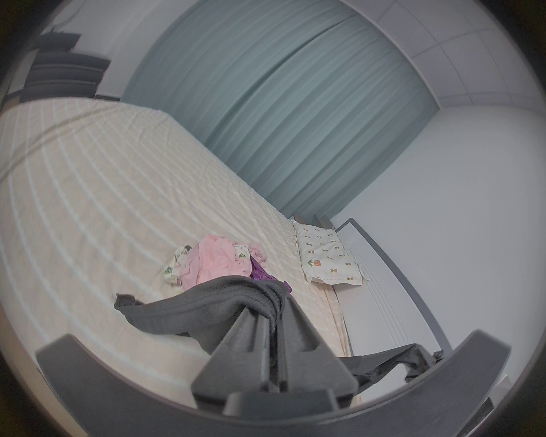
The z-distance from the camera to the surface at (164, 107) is 1.237 metres.
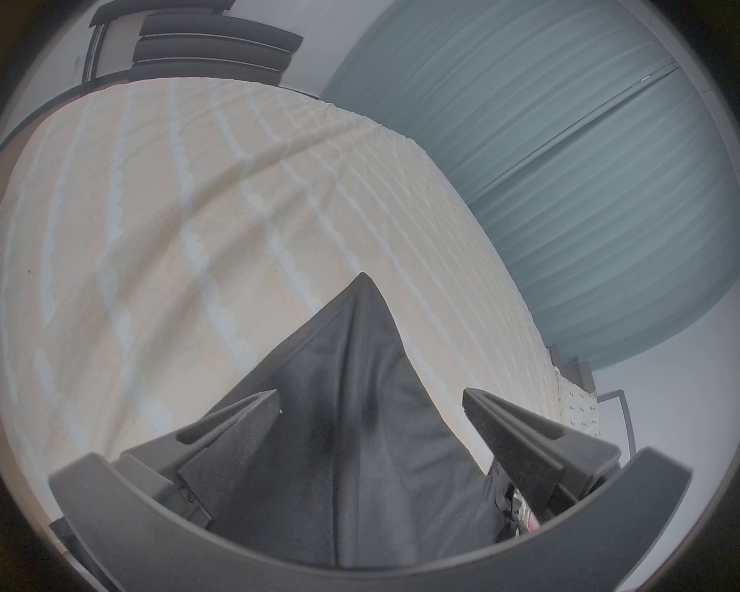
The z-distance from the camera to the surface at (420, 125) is 1.119 metres.
